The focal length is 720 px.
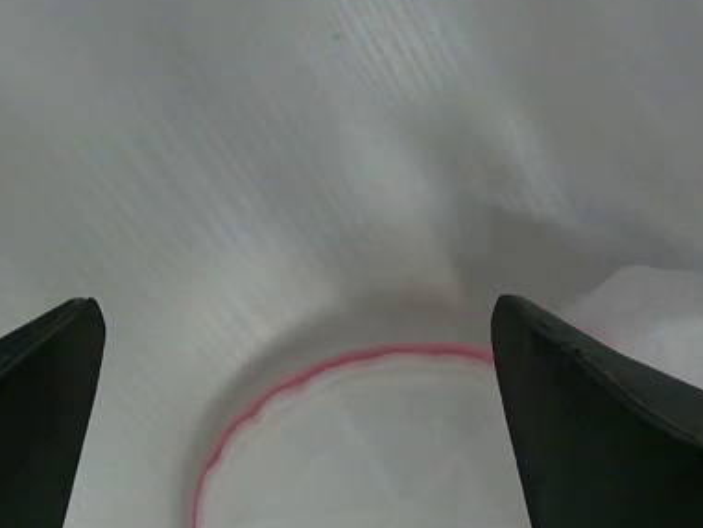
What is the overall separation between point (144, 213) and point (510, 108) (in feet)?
0.440

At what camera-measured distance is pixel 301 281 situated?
0.832ft

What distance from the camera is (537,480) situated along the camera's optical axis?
0.126m

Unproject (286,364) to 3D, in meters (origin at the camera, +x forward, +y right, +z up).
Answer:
(0.259, -0.023, -0.036)

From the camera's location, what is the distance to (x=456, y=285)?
0.889 feet

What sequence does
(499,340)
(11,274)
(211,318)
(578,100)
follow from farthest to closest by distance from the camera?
1. (578,100)
2. (211,318)
3. (11,274)
4. (499,340)

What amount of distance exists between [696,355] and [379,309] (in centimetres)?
13.9

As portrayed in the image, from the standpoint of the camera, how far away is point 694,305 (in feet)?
0.998

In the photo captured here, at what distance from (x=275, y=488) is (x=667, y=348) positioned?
16.6 cm

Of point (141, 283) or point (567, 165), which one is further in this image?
point (567, 165)

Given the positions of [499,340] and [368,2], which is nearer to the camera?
[499,340]

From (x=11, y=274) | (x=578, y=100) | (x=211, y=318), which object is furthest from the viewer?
(x=578, y=100)

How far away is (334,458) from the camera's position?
0.272 metres

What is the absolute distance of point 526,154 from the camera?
0.878 feet

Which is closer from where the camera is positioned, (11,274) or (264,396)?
(11,274)

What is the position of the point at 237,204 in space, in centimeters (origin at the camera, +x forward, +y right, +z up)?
(24.1, -3.9, 2.0)

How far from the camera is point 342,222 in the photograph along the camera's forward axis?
0.253m

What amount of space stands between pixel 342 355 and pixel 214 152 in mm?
86

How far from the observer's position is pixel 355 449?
27.4 centimetres

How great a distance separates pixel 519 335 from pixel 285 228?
127mm

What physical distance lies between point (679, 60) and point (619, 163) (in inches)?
1.77

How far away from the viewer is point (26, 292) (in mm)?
228

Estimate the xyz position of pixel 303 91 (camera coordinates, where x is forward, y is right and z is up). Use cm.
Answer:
(23.9, -1.6, 5.8)
